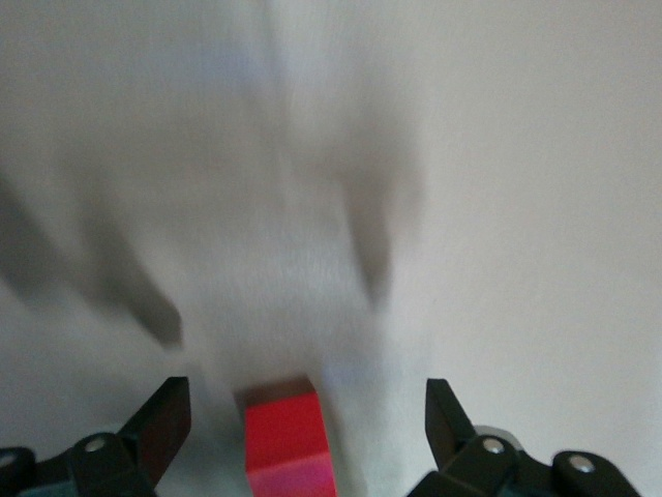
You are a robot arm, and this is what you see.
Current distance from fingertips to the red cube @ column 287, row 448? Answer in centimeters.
1.8 cm
